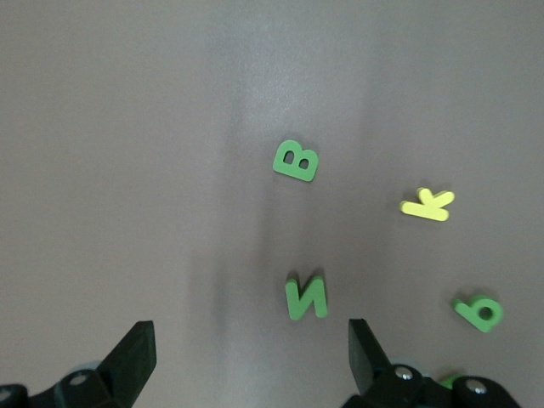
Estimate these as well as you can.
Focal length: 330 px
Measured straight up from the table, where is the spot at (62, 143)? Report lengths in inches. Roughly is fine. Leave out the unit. 0
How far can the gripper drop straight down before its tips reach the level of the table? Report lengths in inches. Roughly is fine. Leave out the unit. 4
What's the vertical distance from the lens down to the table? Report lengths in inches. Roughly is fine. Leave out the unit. 10
